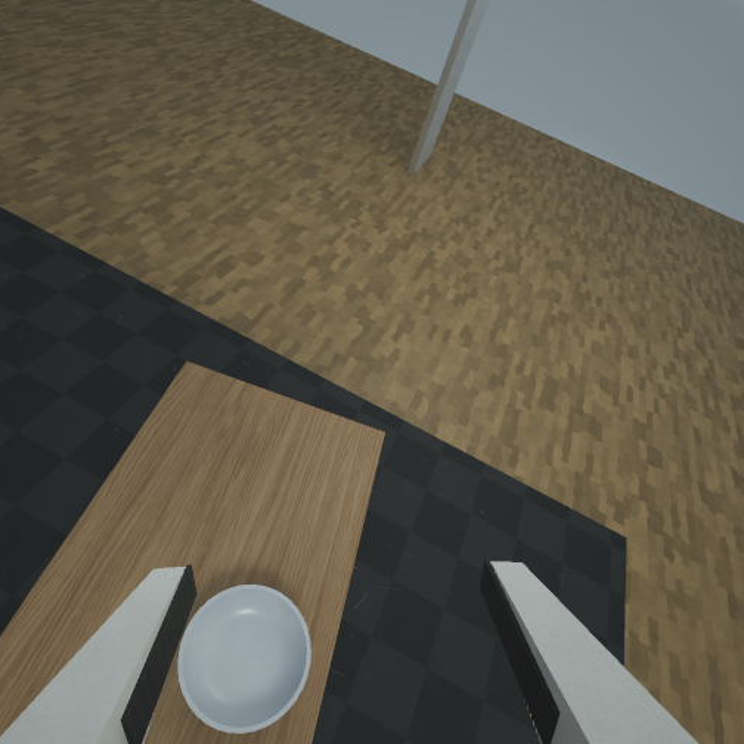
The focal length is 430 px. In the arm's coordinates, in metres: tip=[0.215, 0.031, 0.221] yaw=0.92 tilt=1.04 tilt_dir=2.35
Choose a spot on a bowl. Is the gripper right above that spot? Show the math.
Bowl: pixel (244, 659)
Where the gripper would land if lowered vertically: (252, 673)
Offset right in the picture ≈ -0.007 m
Offset up in the picture ≈ 0.008 m
Picture right, in the arm's axes = (cos(yaw), sin(yaw)) = (cos(0.92), sin(0.92)) = (0.606, 0.796)
Picture up, in the arm's axes = (-sin(yaw), cos(yaw)) = (-0.796, 0.606)
Move = offset right × picture right + offset up × picture up = -0.007 × (0.606, 0.796) + 0.008 × (-0.796, 0.606) = (-0.011, -0.001) m
Target = tip + move = (0.215, 0.031) + (-0.011, -0.001) = (0.204, 0.030) m
Distance to move = √((-0.011)² + (-0.001)²) = 0.011 m
Lined up (within 0.02 m)? 0.011 < 0.02, so yes
